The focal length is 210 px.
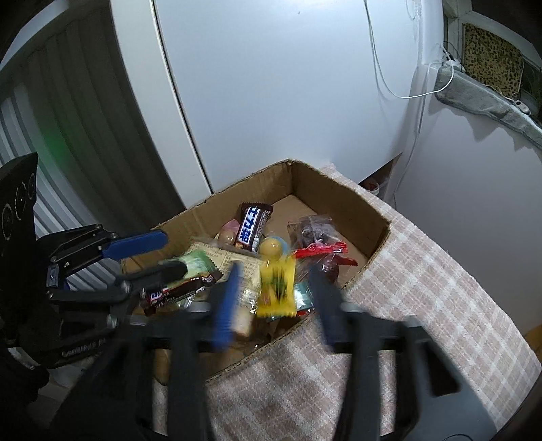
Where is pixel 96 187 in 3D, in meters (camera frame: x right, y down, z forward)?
(-0.300, -0.045, 0.259)

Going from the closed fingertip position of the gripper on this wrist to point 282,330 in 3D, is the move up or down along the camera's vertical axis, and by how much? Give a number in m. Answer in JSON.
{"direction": "down", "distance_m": 0.075}

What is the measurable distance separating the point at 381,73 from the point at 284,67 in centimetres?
25.3

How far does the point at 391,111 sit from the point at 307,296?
485 millimetres

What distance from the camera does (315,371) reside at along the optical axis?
5.95 inches

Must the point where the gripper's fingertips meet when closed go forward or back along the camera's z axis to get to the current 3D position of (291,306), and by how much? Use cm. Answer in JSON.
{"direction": "back", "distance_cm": 1.8}

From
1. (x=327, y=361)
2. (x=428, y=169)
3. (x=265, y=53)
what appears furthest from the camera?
(x=428, y=169)

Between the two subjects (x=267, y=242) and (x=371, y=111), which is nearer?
(x=267, y=242)

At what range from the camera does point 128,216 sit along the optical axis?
327 mm

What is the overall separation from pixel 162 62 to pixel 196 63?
0.119ft

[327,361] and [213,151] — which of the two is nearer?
[327,361]

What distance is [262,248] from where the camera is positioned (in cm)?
23.2

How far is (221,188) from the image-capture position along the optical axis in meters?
0.269

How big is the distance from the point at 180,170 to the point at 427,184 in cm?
71.2

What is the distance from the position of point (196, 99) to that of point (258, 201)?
0.153 metres

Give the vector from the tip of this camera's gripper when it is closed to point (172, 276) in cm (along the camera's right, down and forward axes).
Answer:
(-6.8, 0.5, -0.4)

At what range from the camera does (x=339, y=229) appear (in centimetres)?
25.2

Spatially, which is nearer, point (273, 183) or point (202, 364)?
point (202, 364)

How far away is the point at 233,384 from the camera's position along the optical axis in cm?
14.8

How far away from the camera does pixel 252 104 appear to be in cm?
22.4

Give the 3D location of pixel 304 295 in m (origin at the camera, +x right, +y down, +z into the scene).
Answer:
(0.027, 0.067, 0.163)

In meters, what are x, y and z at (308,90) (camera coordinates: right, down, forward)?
(0.051, -0.175, 0.255)

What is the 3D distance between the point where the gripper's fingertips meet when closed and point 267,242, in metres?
0.104

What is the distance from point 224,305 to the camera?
8.0cm

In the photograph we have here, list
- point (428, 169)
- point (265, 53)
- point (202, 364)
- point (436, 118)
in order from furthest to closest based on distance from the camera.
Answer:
point (428, 169) > point (436, 118) > point (265, 53) > point (202, 364)

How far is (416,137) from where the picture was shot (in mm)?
514

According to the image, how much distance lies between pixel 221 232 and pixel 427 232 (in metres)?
0.742
